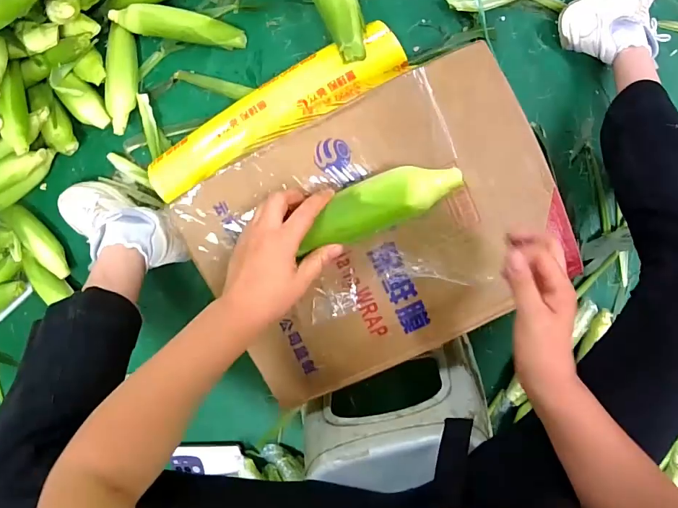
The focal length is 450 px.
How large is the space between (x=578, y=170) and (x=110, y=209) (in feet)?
2.52

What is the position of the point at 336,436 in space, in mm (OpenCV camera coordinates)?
(1, 219, 504)

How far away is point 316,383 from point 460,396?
18.4cm

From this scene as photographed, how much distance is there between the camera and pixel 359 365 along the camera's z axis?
53.5cm

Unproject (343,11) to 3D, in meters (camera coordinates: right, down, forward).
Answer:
(0.019, -0.331, 0.544)

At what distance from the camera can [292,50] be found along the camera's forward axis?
66.5cm

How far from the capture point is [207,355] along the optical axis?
389 mm

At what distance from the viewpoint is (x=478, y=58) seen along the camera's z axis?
469 millimetres

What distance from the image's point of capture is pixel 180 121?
27.01 inches

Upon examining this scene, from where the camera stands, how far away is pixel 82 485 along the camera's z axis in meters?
0.24

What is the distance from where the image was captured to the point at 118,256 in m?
0.58

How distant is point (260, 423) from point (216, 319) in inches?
17.36

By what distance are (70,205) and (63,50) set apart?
0.28 m

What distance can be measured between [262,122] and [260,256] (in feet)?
0.82

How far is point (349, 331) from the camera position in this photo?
52.5 cm

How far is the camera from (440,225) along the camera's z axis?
0.49 metres

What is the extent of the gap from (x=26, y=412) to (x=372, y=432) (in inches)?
15.68

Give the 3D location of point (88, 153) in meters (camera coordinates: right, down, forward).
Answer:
(-0.445, -0.196, 0.702)
